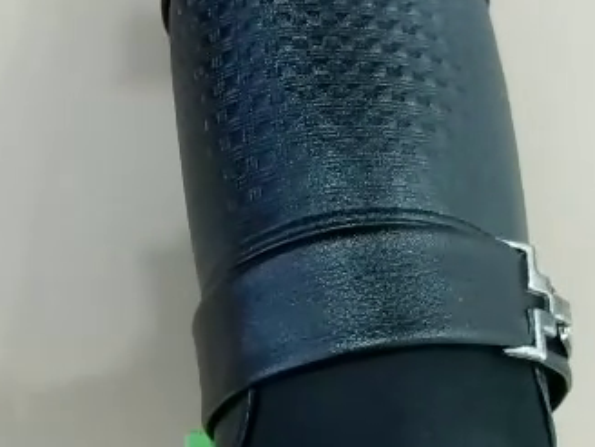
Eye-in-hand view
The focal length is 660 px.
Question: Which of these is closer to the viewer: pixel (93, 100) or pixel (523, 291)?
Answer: Pixel (523, 291)

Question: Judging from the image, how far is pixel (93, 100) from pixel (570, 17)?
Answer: Around 14.8cm

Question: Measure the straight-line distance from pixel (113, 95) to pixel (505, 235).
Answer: Around 11.0cm

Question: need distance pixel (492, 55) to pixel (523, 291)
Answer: Around 5.8cm

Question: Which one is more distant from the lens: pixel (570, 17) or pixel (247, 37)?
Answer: Pixel (570, 17)

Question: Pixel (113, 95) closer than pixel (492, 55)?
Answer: No

